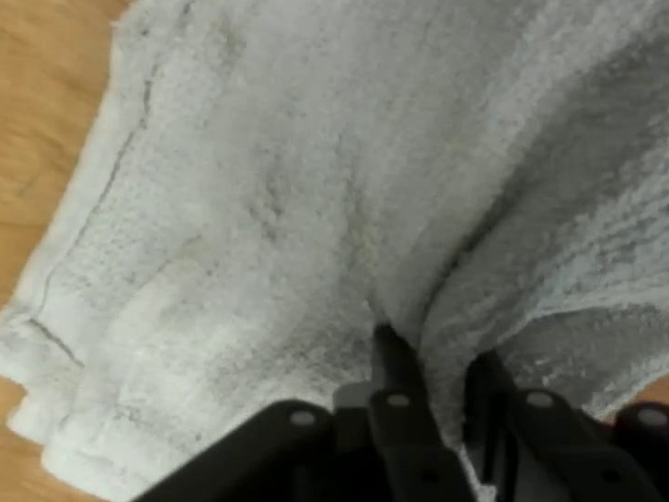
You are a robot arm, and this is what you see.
**What's the depth to the towel at (269,176), in m?**
0.166 m

**Where along the depth axis is pixel (628,389), counting from the camera, in m?**
0.160 m

**What distance separates the towel at (269,176) from pixel (29,477), in m?**
0.132 m

**Give me the direct distance from pixel (22,286) to pixel (281,134). (in m)**
0.084 m

**Report the depth value at pixel (281,134). (in m)**
0.163 m

**Tell me how far into the scene pixel (256,290) sits, measured from the camera. (in m)**
0.171 m

